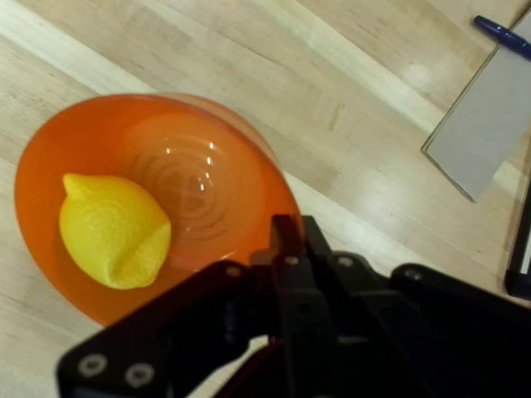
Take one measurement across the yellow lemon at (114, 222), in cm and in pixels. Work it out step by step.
Actual size ≈ 4.9 cm
Edge pixels: (109, 287), (119, 177)
Apparent size = √((119 − 109)² + (287 − 177)²) = 110 px
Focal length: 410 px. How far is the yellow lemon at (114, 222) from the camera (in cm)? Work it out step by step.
Depth = focal length × actual size ÷ apparent size = 410 × 4.9 ÷ 110 = 18.3 cm
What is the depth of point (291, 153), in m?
0.358
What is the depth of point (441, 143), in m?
0.396
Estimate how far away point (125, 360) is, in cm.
8.4
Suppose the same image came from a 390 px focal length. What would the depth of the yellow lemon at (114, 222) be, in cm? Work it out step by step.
Depth = focal length × actual size ÷ apparent size = 390 × 4.9 ÷ 110 = 17.4 cm
